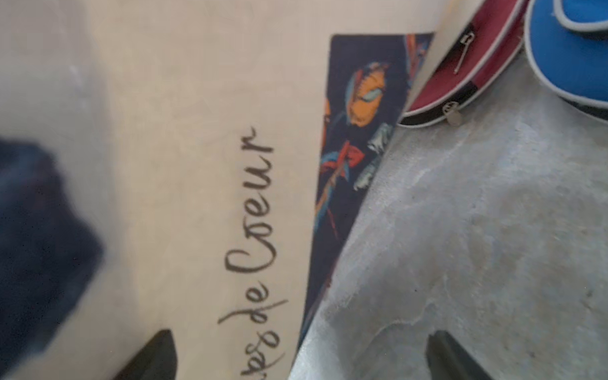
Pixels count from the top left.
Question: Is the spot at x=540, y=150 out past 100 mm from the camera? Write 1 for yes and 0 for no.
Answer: 1

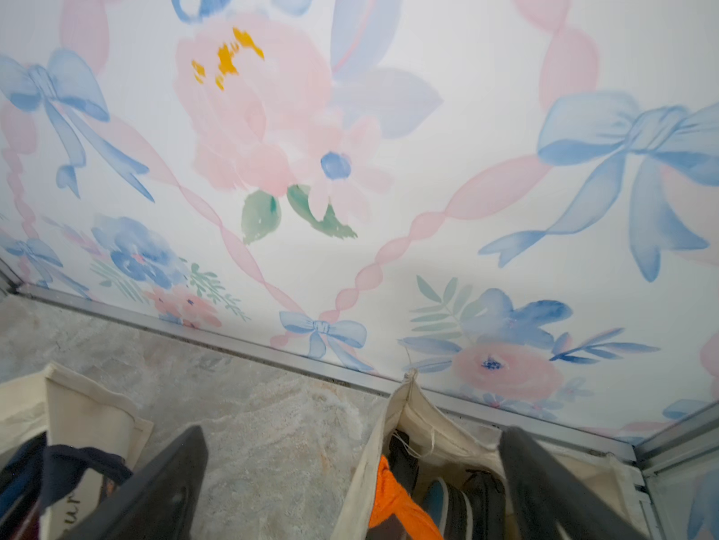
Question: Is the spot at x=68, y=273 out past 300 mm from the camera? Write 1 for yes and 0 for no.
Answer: 1

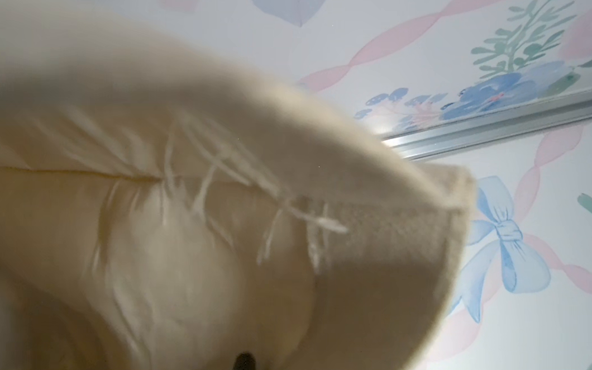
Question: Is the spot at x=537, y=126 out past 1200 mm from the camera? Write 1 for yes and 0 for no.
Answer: 0

